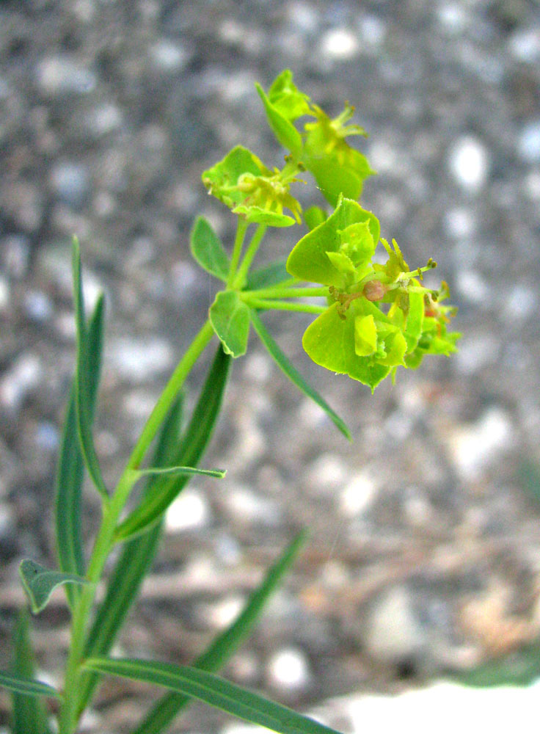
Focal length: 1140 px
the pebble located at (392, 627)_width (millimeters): 11
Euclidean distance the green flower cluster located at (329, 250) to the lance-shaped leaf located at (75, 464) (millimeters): 50
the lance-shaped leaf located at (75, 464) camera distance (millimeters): 142
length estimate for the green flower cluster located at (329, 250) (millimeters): 31
